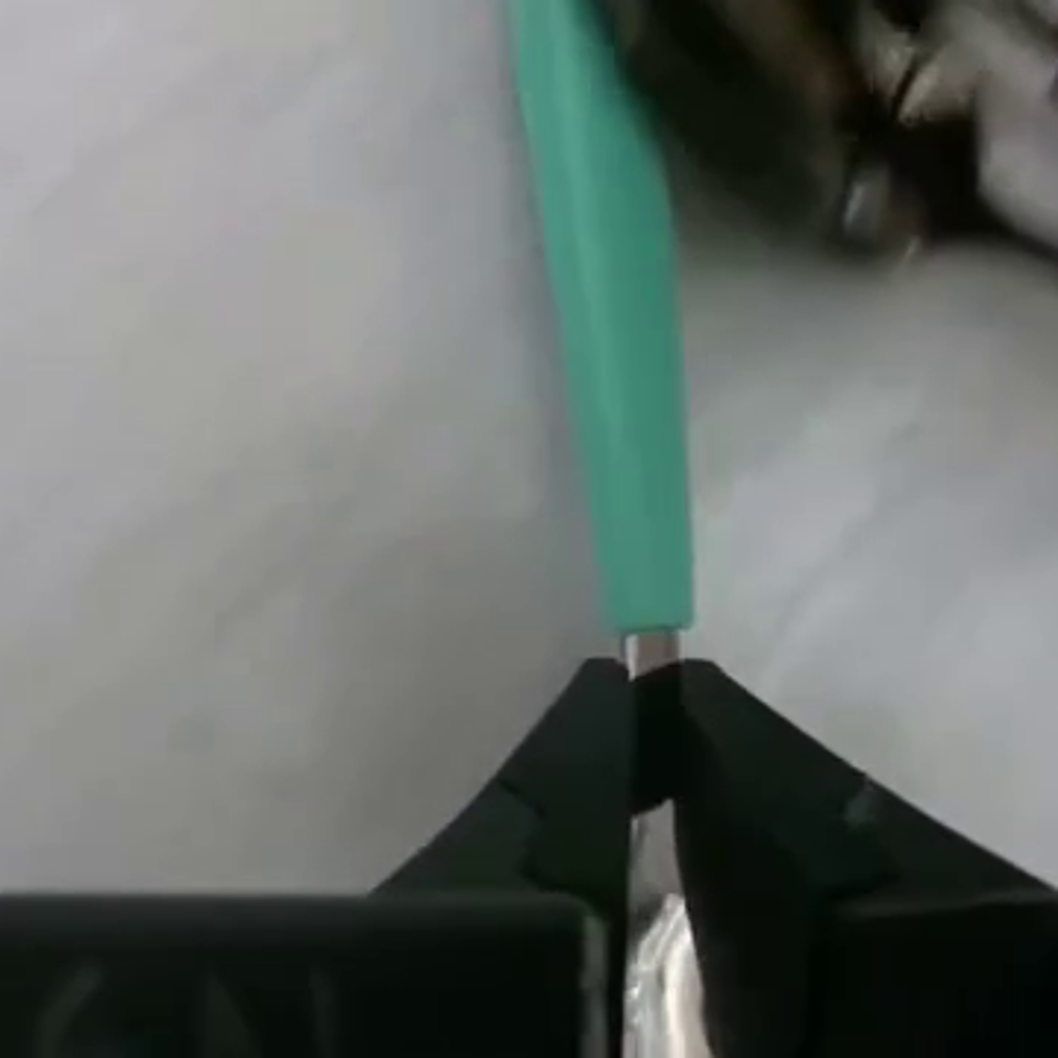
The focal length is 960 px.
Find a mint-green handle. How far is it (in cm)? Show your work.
Location: (598, 189)
Endpoints: (560, 320), (673, 301)
Span in pixels = sqrt((673 - 560)^2 + (320 - 301)^2) = 115 px
Real span ≈ 1.3 cm
Depth = focal length * real span / span in pixels = 960 * 1.3 / 115 = 10.9 cm
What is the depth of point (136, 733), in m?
0.106
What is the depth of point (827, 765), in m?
0.078
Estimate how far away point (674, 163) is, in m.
0.115
